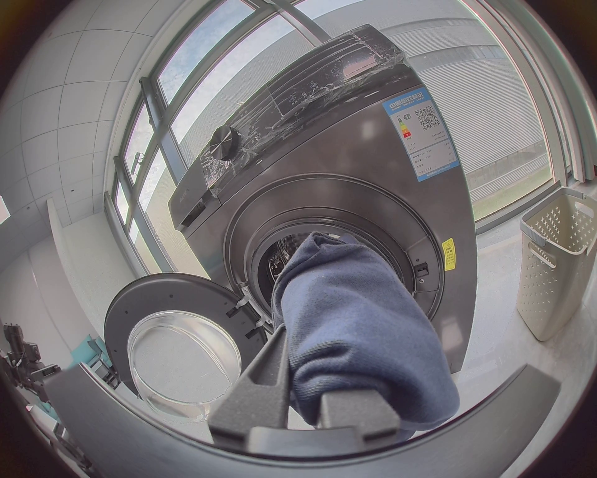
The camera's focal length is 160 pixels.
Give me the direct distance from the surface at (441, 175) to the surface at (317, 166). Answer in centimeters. The actual distance between the surface at (441, 175) and the surface at (317, 166) is close to 16.7 cm.
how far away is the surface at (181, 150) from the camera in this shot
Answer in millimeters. The distance from the camera to the surface at (181, 150) is 1219 mm.
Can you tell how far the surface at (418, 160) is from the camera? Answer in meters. Seen from the camera, the surface at (418, 160) lies at a depth of 0.161 m.
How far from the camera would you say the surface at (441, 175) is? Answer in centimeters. The camera sees the surface at (441, 175) at a depth of 15.6 cm.
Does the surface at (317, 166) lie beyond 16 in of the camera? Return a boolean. false
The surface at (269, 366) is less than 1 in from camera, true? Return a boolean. false
